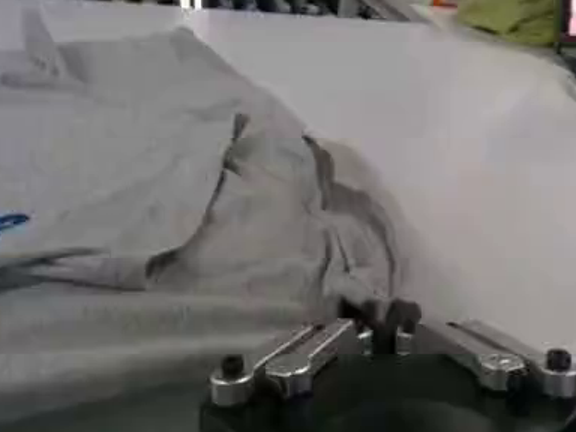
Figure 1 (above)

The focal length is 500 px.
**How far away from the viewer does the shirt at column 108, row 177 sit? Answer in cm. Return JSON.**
{"result_cm": 31.9}

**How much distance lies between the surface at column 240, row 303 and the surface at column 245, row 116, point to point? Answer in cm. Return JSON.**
{"result_cm": 19.2}

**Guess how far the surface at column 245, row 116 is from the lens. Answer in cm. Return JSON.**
{"result_cm": 38.3}

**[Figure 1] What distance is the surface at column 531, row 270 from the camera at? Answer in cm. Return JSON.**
{"result_cm": 28.7}

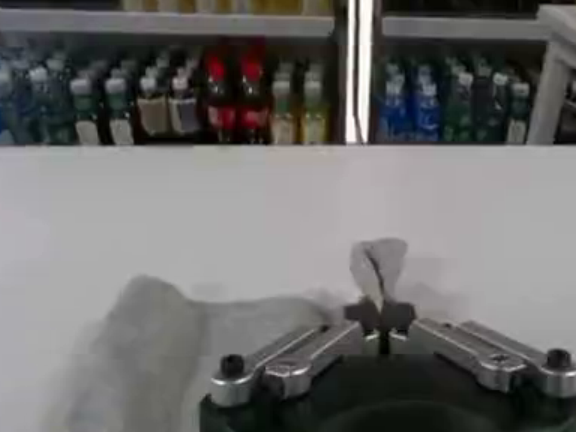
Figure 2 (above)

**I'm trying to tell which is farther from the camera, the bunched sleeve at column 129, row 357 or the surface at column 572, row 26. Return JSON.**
{"result": "surface at column 572, row 26"}

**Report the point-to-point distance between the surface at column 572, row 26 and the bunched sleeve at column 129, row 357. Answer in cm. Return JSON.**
{"result_cm": 79.4}

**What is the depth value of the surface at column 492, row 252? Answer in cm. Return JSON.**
{"result_cm": 25.5}

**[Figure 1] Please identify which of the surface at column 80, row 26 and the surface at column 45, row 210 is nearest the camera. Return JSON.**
{"result": "surface at column 45, row 210"}

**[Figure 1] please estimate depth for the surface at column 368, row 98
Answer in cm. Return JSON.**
{"result_cm": 47.0}

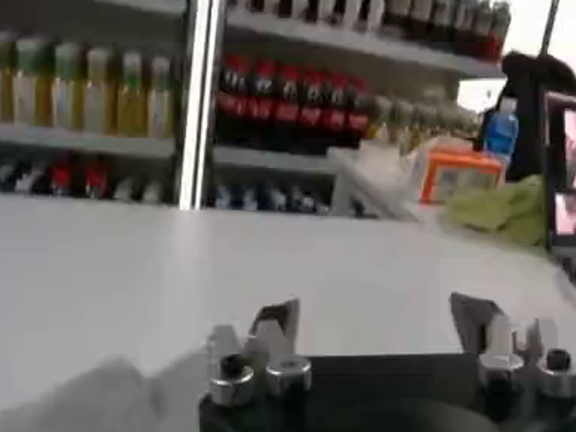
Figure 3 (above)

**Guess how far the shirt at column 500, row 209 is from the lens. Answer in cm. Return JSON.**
{"result_cm": 72.5}

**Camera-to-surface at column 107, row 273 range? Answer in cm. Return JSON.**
{"result_cm": 44.5}

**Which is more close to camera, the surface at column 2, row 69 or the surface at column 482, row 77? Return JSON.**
{"result": "surface at column 2, row 69"}

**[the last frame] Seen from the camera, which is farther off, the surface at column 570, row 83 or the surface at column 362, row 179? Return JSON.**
{"result": "surface at column 570, row 83"}

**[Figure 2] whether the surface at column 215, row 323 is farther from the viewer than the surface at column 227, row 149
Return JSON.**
{"result": false}

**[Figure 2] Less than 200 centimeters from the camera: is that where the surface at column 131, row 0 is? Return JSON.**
{"result": true}

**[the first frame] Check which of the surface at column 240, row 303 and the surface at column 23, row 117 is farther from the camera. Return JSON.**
{"result": "surface at column 23, row 117"}

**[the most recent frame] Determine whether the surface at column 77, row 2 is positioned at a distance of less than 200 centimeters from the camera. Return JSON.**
{"result": true}

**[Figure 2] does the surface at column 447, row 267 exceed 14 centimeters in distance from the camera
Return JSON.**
{"result": true}

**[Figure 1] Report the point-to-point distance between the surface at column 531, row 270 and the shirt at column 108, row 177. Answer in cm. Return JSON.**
{"result_cm": 26.4}

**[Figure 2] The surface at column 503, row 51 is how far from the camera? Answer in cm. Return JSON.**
{"result_cm": 120.4}

